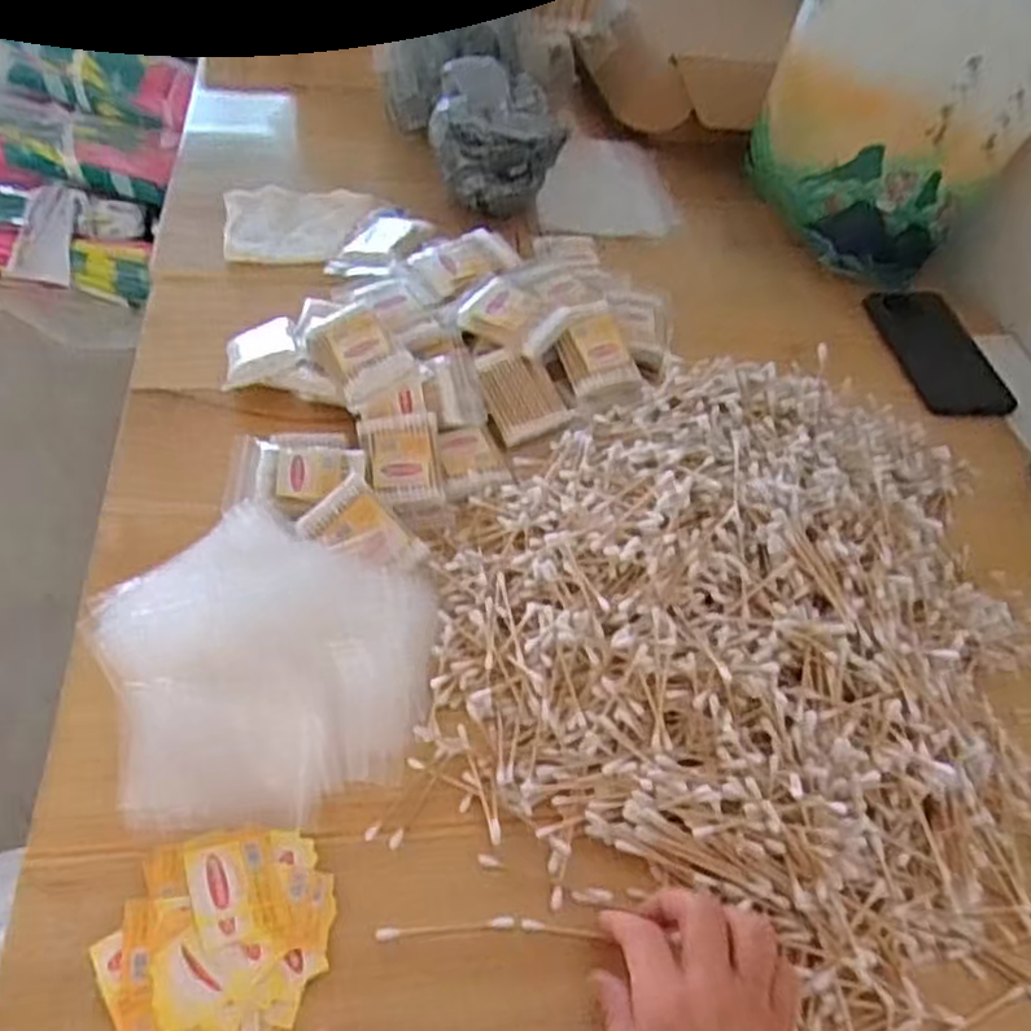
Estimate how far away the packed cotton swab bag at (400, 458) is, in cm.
64.0
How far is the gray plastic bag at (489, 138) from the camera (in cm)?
87.3
